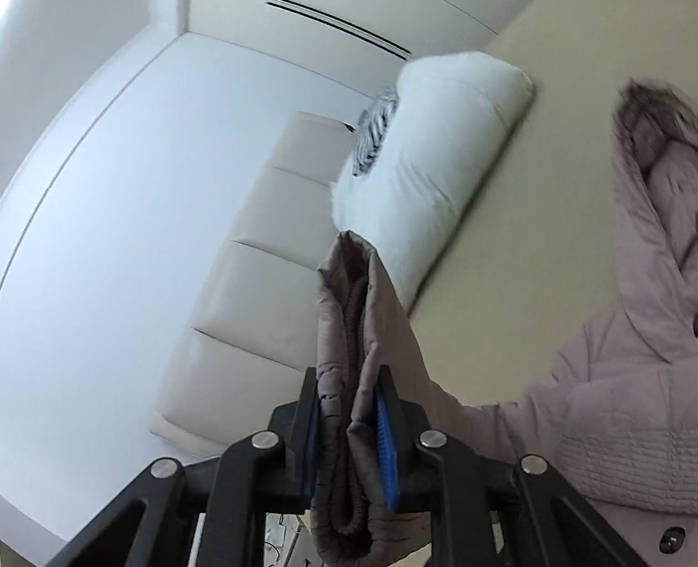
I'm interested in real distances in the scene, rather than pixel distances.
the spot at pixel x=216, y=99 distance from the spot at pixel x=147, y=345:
1.5 m
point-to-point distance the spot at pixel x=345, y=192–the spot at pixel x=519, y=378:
1.0 m
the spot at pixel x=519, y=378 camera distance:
0.4 m
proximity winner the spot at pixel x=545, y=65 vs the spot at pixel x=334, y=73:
the spot at pixel x=545, y=65
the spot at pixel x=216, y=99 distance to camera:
1.8 m
